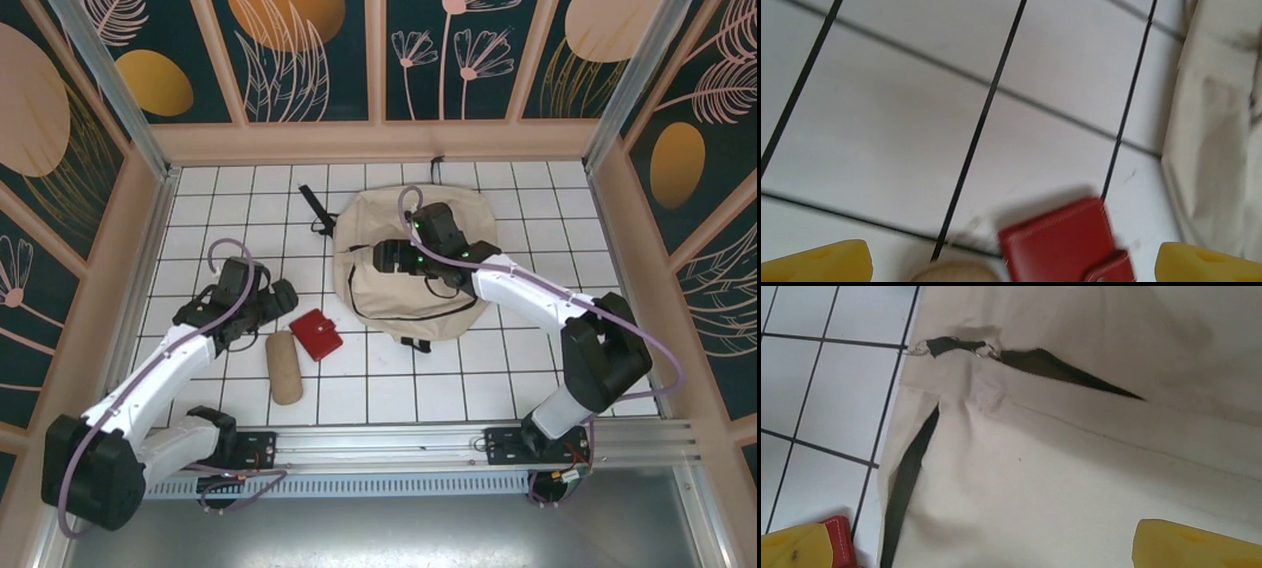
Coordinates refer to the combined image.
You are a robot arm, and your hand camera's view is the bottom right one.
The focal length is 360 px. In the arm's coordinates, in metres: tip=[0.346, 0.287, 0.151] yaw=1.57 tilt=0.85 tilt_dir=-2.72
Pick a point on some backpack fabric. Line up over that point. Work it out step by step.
Backpack fabric: at (1091, 487)
Where the gripper would land: (1069, 527)
Error right in the picture ≈ 0.014 m
Error up in the picture ≈ 0.019 m
Picture right, in the arm's axes = (cos(yaw), sin(yaw)) = (cos(1.57), sin(1.57)) = (0.001, 1.000)
Picture up, in the arm's axes = (-sin(yaw), cos(yaw)) = (-1.000, 0.001)
Move = error right × picture right + error up × picture up = 0.014 × (0.001, 1.000) + 0.019 × (-1.000, 0.001) = (-0.019, 0.014) m
Target = tip + move = (0.346, 0.287) + (-0.019, 0.014) = (0.327, 0.301) m
Distance to move = √((-0.019)² + 0.014²) = 0.024 m
Lined up to begin with (within 0.02 m)? 0.024 ≥ 0.02, so no
